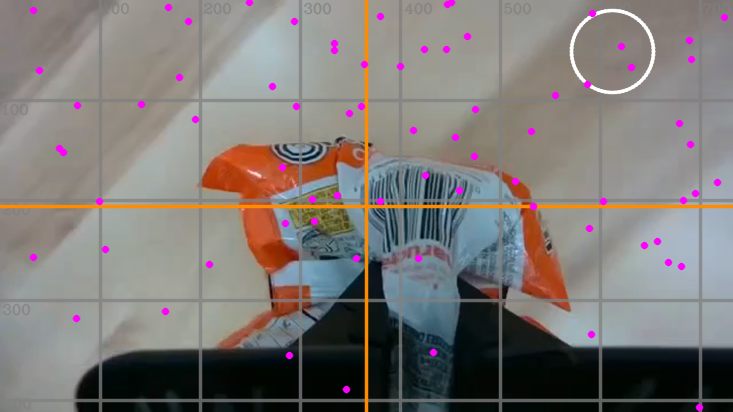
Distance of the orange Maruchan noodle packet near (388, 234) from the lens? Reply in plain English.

Looking through the camera, the orange Maruchan noodle packet near (388, 234) is about 94 millimeters away.

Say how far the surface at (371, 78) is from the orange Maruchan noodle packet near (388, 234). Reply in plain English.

The orange Maruchan noodle packet near (388, 234) lies at a distance from the surface at (371, 78) of about 90 millimeters.

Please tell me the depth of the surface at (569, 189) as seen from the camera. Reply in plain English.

The camera is separated from the surface at (569, 189) by 182 millimeters.

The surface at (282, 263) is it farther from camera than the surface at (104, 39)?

no

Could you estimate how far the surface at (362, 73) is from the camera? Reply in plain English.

The range from the camera to the surface at (362, 73) is 158 millimeters.

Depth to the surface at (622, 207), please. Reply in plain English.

In this image, the depth of the surface at (622, 207) is roughly 187 millimeters.

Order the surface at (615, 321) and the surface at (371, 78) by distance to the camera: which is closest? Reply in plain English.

Of the surface at (615, 321) and the surface at (371, 78), the one in front from the camera's view is the surface at (371, 78).

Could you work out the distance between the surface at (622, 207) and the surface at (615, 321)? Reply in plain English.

In the real scene, the surface at (622, 207) and the surface at (615, 321) are separated by 67 millimeters, point to point.

